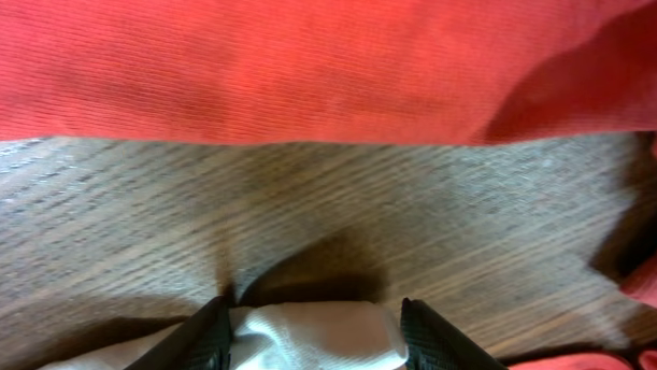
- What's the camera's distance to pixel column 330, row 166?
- about 8.5 cm
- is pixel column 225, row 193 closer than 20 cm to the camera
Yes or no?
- yes
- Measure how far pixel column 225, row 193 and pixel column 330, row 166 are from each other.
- about 2.6 cm
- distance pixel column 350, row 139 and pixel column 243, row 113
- about 2.4 cm
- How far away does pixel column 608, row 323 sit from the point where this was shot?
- about 12.5 cm
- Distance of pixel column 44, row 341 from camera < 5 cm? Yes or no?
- no
